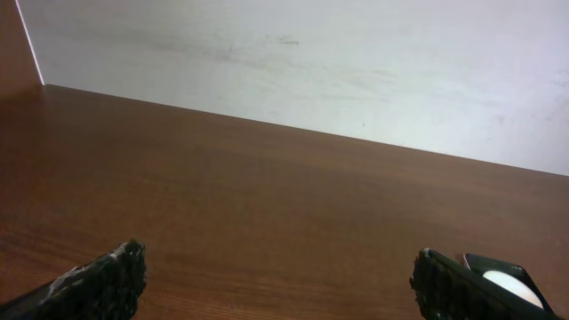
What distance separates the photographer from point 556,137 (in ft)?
1.924

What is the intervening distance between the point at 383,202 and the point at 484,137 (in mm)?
334

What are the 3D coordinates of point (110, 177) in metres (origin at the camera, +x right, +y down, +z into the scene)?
(-0.235, 0.023, 0.387)

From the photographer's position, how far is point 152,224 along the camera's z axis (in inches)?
12.87

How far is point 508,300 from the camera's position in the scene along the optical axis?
62 millimetres

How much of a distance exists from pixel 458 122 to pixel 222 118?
487 mm

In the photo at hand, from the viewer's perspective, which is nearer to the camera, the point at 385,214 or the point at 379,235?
the point at 379,235

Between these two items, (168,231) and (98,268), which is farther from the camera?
(168,231)

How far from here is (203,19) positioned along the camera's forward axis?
536 millimetres

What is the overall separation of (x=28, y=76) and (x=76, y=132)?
0.834ft

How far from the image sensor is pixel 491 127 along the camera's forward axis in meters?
0.588

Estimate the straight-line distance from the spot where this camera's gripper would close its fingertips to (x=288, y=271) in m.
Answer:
0.221

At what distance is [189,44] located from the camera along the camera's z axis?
1.835 ft

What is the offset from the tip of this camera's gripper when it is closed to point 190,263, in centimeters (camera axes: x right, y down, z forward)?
(-9.4, 7.1, 19.5)

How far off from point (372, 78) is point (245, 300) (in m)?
0.463

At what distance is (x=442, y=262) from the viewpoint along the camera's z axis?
85 millimetres

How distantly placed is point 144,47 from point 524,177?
32.01 inches

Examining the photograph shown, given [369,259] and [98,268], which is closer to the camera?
[98,268]

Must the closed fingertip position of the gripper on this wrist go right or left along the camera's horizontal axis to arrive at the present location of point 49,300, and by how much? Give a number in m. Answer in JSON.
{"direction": "left", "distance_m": 0.048}

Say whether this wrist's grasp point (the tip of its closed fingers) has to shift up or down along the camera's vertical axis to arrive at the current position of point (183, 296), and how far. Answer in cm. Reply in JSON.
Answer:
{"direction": "down", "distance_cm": 8.9}

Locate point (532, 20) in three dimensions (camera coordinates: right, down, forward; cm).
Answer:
(42.5, -24.1, 49.2)

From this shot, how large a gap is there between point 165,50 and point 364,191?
0.464 metres

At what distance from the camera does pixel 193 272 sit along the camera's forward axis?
282mm

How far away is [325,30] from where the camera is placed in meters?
0.528

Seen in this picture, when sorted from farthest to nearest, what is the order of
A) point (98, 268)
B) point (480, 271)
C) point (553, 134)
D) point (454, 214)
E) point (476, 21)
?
1. point (553, 134)
2. point (476, 21)
3. point (454, 214)
4. point (480, 271)
5. point (98, 268)

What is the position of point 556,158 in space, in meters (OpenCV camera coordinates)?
(0.580, -0.004, 0.609)

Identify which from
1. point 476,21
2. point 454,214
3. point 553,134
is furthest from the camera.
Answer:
point 553,134
